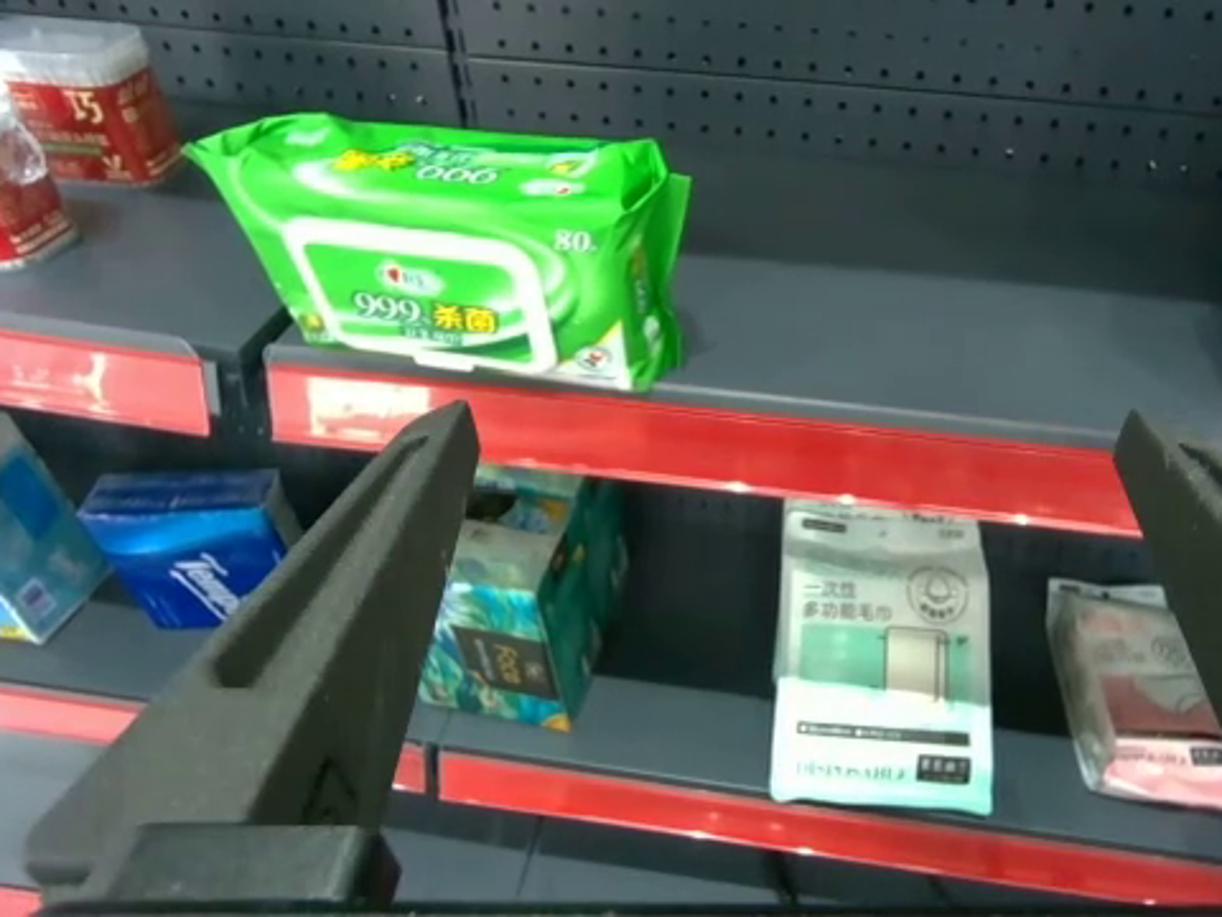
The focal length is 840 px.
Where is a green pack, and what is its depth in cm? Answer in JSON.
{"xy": [467, 250], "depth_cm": 32.0}
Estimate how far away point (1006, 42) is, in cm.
51.8
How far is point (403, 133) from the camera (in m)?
0.359
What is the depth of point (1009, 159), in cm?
56.0
